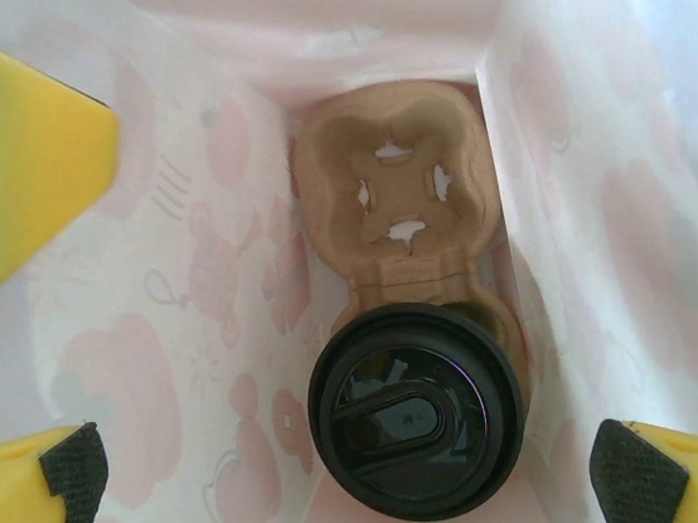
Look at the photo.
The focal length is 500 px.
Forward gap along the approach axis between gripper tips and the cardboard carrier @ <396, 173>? 8.7 in or so.
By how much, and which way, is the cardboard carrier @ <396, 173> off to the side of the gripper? Should be 1.2 in to the right.
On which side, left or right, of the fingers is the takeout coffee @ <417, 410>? right
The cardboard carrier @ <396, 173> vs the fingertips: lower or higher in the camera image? In the camera image, the cardboard carrier @ <396, 173> appears higher than the fingertips.
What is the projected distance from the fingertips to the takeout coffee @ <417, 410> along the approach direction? 3.2 in in the pointing direction.
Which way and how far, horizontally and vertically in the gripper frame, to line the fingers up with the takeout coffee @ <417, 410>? You'd move 1.1 in to the right and 2.5 in down.
